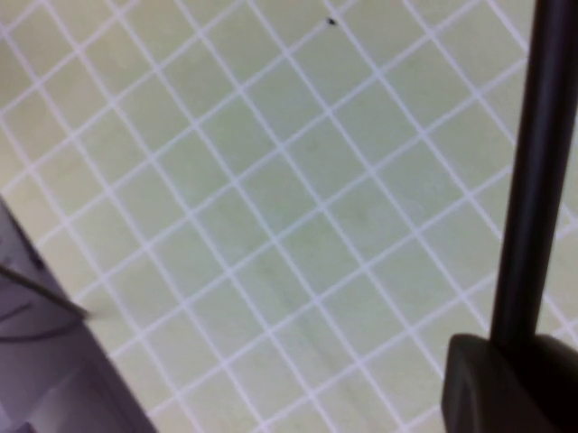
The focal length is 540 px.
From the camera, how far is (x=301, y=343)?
359mm

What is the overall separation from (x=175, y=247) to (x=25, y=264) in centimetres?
23.8

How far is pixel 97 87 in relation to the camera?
376mm

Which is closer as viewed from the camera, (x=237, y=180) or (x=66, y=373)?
(x=237, y=180)

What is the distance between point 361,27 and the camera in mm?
344

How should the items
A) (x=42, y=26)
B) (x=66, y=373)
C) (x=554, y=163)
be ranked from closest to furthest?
(x=554, y=163)
(x=42, y=26)
(x=66, y=373)

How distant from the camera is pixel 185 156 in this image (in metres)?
0.37

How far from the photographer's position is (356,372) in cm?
35.2

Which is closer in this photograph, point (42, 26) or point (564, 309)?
point (564, 309)

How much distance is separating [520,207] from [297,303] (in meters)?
0.27

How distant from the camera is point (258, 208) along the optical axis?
361 millimetres

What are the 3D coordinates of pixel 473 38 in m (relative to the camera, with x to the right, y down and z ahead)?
(0.117, -0.113, 0.333)

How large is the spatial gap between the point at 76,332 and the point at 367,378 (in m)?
0.37

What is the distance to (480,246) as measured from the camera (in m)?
0.34

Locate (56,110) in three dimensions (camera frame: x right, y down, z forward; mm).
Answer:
(-157, -79, 383)

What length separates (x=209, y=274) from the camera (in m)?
0.37

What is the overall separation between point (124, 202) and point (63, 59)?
4.23 inches

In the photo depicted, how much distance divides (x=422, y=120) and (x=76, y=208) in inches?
9.54

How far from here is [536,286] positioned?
4.06 inches

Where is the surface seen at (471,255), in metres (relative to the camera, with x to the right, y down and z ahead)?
(0.117, 0.020, 0.336)

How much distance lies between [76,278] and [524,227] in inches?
13.63

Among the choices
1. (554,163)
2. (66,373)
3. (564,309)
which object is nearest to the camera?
(554,163)
